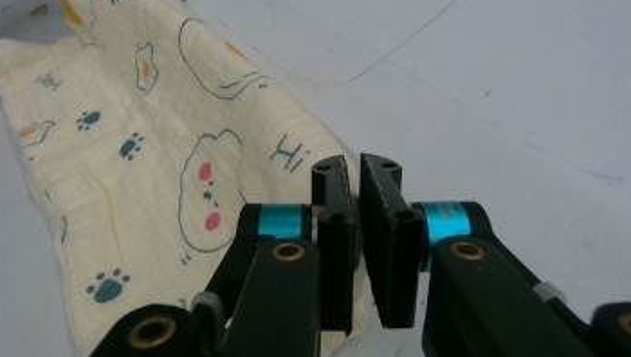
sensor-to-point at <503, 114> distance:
17.0 centimetres
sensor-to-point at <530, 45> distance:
18.6 centimetres
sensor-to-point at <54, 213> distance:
20.0 centimetres
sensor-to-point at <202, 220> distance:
17.6 centimetres
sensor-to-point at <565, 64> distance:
17.6 centimetres
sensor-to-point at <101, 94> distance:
24.5 centimetres
